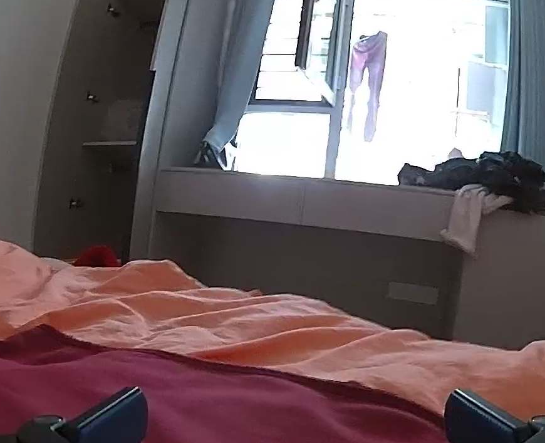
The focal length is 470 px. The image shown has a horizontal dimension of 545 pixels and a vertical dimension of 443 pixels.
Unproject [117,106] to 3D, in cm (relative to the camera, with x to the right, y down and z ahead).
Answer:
(-88.4, -67.6, 250.5)

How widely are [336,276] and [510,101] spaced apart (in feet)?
4.447

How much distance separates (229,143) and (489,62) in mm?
1721

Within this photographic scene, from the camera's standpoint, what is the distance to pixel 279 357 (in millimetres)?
516

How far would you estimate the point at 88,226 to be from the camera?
2.504 metres

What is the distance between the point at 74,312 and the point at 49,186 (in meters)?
1.883

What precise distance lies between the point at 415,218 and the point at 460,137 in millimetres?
1104

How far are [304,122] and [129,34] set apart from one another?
1.213m

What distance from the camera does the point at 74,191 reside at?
2.370m

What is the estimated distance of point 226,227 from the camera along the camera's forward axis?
2.621 m

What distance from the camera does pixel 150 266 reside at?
0.870m

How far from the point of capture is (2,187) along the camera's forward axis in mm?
1931

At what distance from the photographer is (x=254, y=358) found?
19.64 inches

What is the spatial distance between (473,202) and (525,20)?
4.419ft

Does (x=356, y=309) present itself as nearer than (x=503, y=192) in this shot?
No

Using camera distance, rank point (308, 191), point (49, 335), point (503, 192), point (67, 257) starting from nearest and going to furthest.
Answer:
point (49, 335) < point (503, 192) < point (308, 191) < point (67, 257)

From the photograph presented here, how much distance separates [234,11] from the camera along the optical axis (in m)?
2.669

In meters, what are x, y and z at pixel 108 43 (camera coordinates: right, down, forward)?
(-0.951, -1.058, 2.454)

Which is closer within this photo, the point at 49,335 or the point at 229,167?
the point at 49,335

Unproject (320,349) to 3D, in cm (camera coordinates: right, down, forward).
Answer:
(5.9, 15.7, 55.6)

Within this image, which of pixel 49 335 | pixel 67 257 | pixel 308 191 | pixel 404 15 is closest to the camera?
pixel 49 335

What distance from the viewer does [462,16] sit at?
2683 mm
